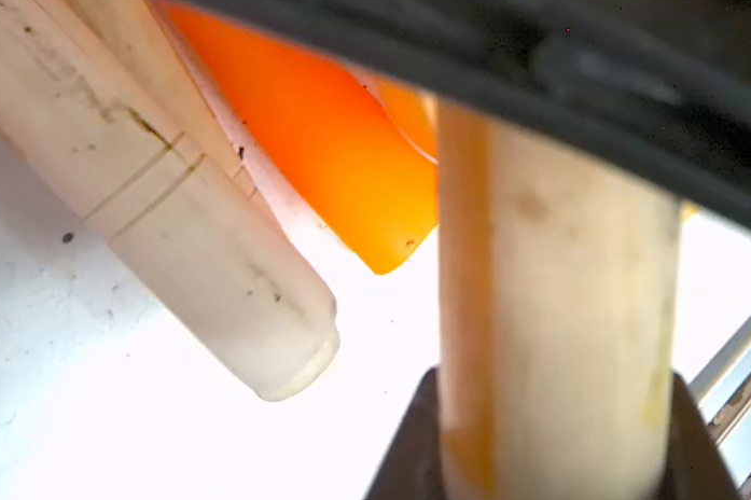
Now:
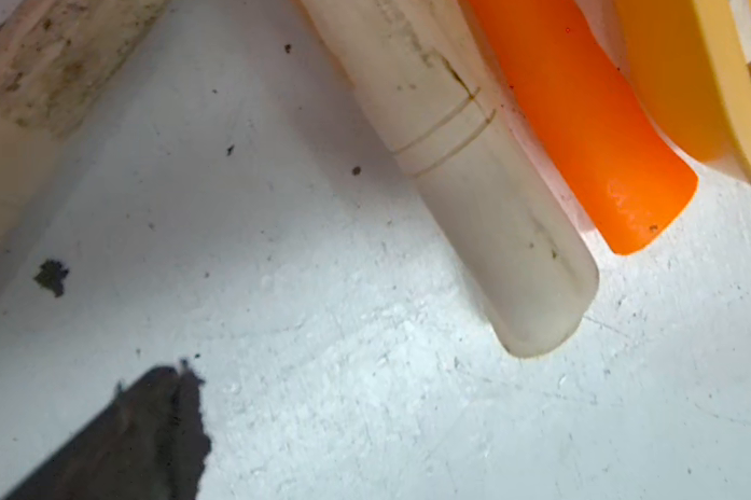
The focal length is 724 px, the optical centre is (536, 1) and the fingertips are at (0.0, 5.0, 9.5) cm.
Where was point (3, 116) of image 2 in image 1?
out of view
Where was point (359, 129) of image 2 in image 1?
[48, 196]
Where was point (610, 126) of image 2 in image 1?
[356, 149]
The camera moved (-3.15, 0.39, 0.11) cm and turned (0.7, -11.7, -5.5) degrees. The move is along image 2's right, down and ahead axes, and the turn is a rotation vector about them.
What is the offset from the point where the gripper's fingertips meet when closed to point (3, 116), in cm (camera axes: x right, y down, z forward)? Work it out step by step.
Same point in image 1: out of view, so can't triangulate
Depth by eye ≈ 14.1 cm
Right of the camera = (x - centre x) * depth / focal length = (3 - 536) * 14.1 / 724 = -10.4 cm
Down from the camera = (y - centre y) * depth / focal length = (116 - 1) * 14.1 / 724 = 2.2 cm
Offset = (right, down, depth) - fingertips = (-10.4, 2.2, 14.1) - (0.0, 5.0, 9.5) = (-10.4, -2.8, 4.6) cm
Between the fingers? no
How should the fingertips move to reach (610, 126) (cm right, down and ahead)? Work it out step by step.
Same point in image 1: (356, 149)
Lens distortion: small
With the camera's turn undone = (356, 149) rotated by (-0.7, 11.7, 5.5) degrees = (494, 143)
Shift in x = 494 - 610 = -116 px
Pixels from centre = 494 - 536 = -42 px
Depth = (focal length * move right - pixels from centre * move ahead) / shift = (724 * (-3.15) - (-42) * 0.11) / (-116) = (-2280.6 - (-4.62)) / (-116) = -2275.98 / (-116) = 19.6 cm
Right of the camera ≈ 2.0 cm
Down from the camera ≈ 3.2 cm
Offset = (right, down, depth) - fingertips = (2.0, 3.2, 19.6) - (0.0, 5.0, 9.5) = (2.0, -1.8, 10.1) cm
Between the fingers? no
